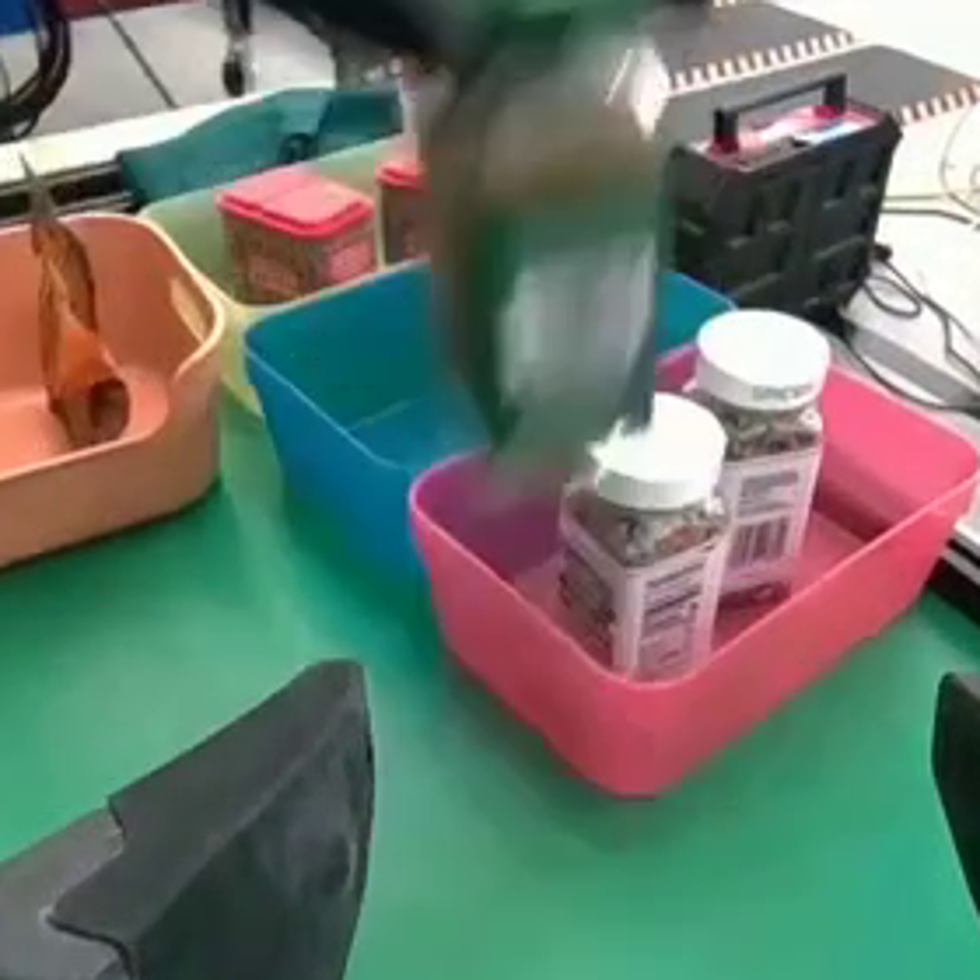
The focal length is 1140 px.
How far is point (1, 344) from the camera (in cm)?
52.0
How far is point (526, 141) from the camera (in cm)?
20.5
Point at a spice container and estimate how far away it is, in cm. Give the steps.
Position in the image: (638, 516)
Edges: (561, 537), (722, 537)
Span in the image = 722 - 561 = 161 px
True span ~ 5.1 cm
Distance from the camera = focal length * true span / span in the image = 1140 * 5.1 / 161 = 36.1 cm
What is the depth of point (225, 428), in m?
0.53
